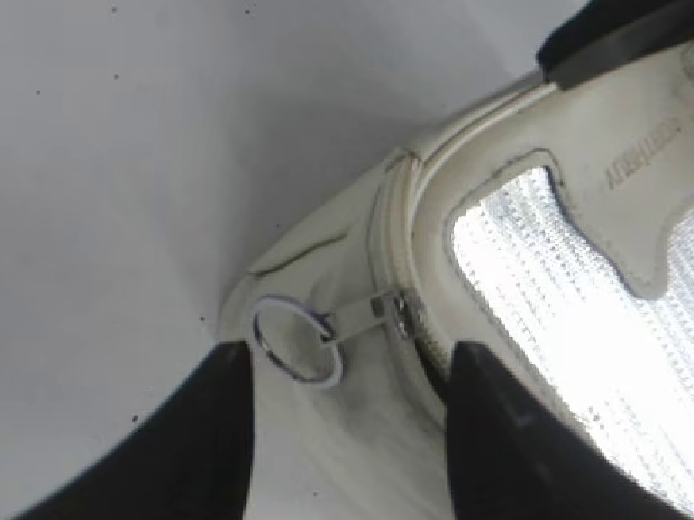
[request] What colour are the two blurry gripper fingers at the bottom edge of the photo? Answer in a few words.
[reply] Black or very dark grey
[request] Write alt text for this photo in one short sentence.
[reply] A beige pouch-like item with shiny silver panels and a ring-shaped zipper pull lies on a speckled grey surface.
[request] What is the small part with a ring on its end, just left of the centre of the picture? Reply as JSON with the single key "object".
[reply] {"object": "zipper pull"}
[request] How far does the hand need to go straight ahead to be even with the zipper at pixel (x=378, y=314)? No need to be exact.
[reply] Close to 4 centimeters.
